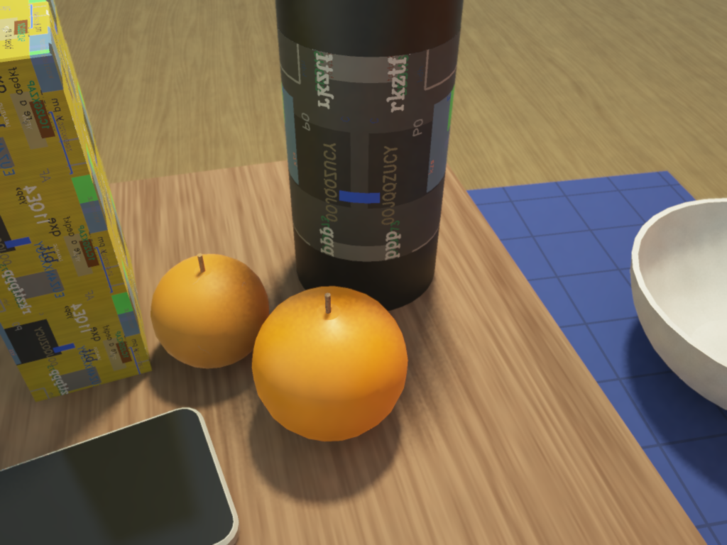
> Which object has the greater depth, the point at (685, 210) or the point at (632, 46)?
the point at (632, 46)
> is the point at (655, 121) more distant from the lens than the point at (324, 424)
yes
> Would you say the point at (711, 115) or the point at (446, 36) is farther from the camera?
the point at (711, 115)
> From where this photo was taken, how far away is the point at (205, 276)?
about 321 millimeters
> Roughly how far is the point at (446, 36) from the point at (632, 46) in the actual scene?
about 2363 millimeters
